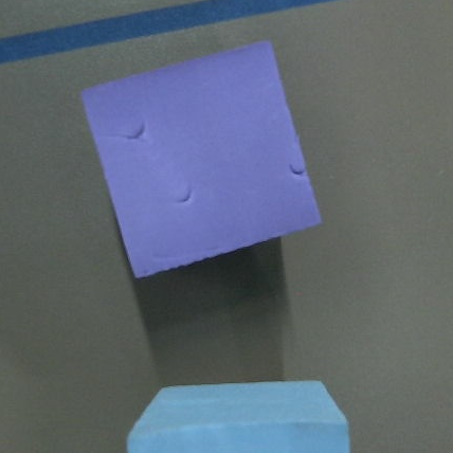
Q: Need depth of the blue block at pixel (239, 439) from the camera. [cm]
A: 12.3 cm
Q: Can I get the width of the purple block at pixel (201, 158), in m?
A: 0.059 m
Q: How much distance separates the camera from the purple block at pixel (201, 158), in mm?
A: 148 mm
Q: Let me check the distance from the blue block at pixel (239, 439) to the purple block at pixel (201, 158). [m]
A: 0.080 m
